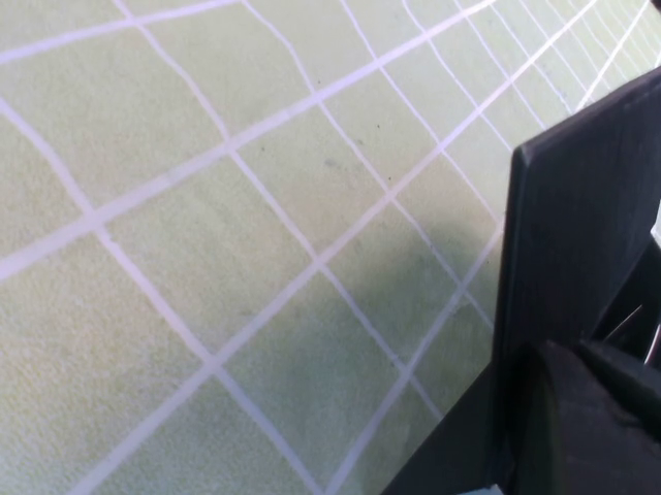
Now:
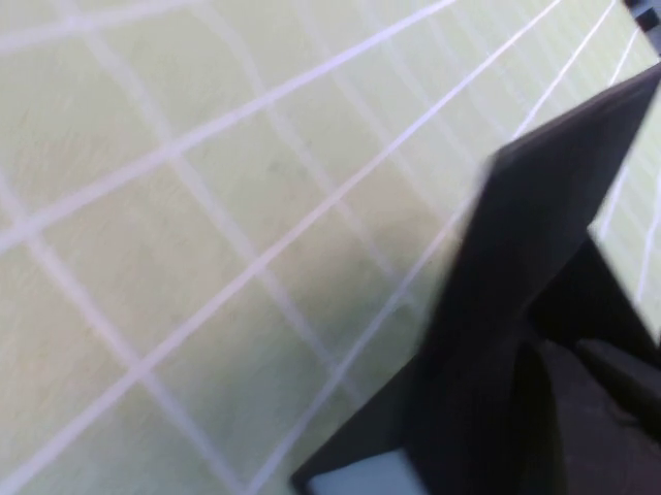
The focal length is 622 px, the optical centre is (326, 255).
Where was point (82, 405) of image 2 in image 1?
[156, 401]
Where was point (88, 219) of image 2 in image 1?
[154, 213]
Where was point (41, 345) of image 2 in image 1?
[114, 340]
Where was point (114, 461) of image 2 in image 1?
[190, 459]
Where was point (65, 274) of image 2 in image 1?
[134, 268]
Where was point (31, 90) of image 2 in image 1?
[94, 85]
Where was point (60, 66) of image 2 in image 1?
[120, 62]
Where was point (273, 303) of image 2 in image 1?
[337, 300]
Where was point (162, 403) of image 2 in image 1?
[235, 400]
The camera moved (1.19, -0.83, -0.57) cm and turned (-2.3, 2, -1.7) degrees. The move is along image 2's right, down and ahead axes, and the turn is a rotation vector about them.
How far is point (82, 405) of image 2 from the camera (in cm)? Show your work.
In image 1: (156, 401)
Lens distortion: small
With the camera's turn undone = (156, 401) rotated by (2.3, -2, 1.7) degrees = (130, 371)
Shift in x = 130 - 82 = 48 px
Pixels from centre = 130 - 326 = -196 px
Depth = (focal length · move right - pixels from centre · move ahead) / shift = (622 · 1.19 - (-196) · (-0.57)) / 48 = (740.18 - 111.72) / 48 = 628.46 / 48 = 13.1 cm
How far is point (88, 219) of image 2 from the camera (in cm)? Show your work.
In image 1: (154, 213)
Lens distortion: small
With the camera's turn undone = (154, 213) rotated by (2.3, -2, 1.7) degrees = (131, 182)
Shift in x = 131 - 88 = 43 px
Pixels from centre = 131 - 326 = -195 px
Depth = (focal length · move right - pixels from centre · move ahead) / shift = (622 · 1.19 - (-195) · (-0.57)) / 43 = (740.18 - 111.15) / 43 = 629.03 / 43 = 14.6 cm
